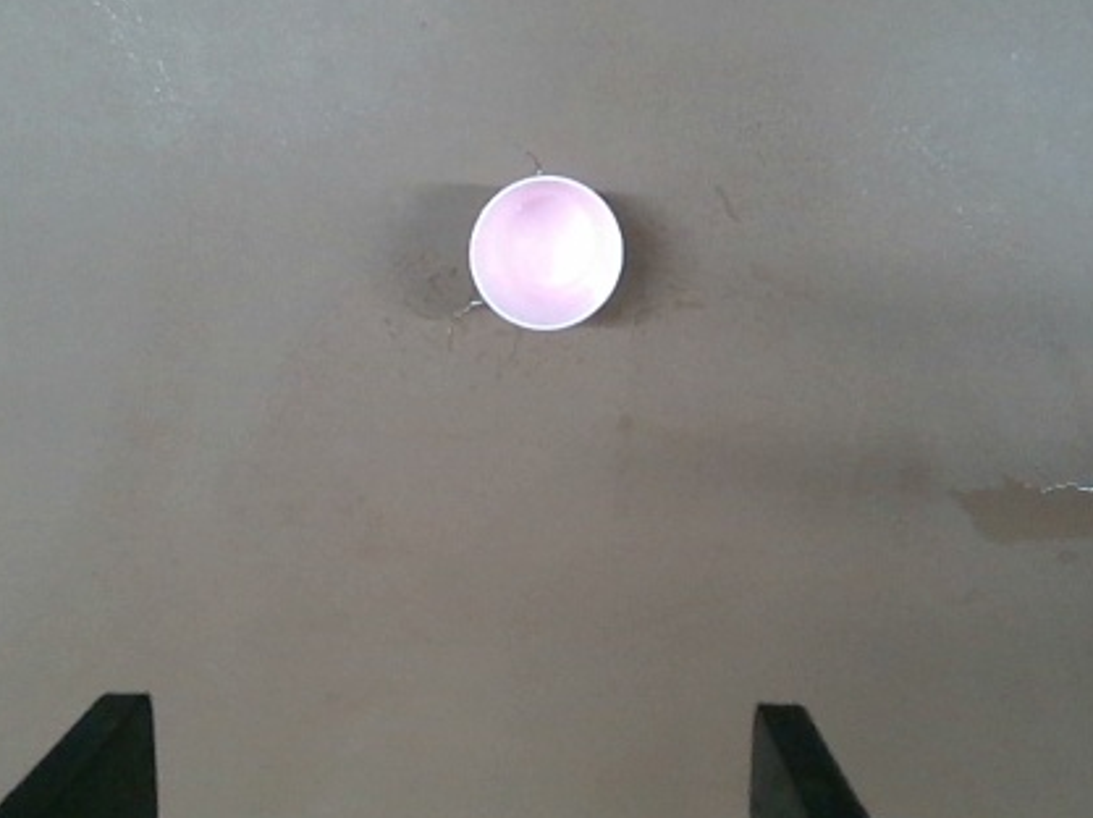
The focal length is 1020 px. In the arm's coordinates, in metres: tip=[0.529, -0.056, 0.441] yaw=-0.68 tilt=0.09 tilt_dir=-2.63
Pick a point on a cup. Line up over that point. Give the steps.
Cup: at (543, 250)
Going straight down, the gripper lands at: (527, 349)
Error right in the picture ~ 0.011 m
Error up in the picture ~ 0.061 m
Picture right, in the arm's axes = (cos(yaw), sin(yaw)) = (cos(-0.68), sin(-0.68)) = (0.778, -0.629)
Picture up, in the arm's axes = (-sin(yaw), cos(yaw)) = (0.629, 0.778)
Move = error right * picture right + error up * picture up = 0.011 * (0.778, -0.629) + 0.061 * (0.629, 0.778) = (0.047, 0.041) m
New position = tip + move = (0.529, -0.056) + (0.047, 0.041) = (0.576, -0.015) m
Distance to move = sqrt(0.047**2 + 0.041**2) = 0.062 m
Lined up before the move (within 0.02 m)? 0.062 >= 0.02, so no
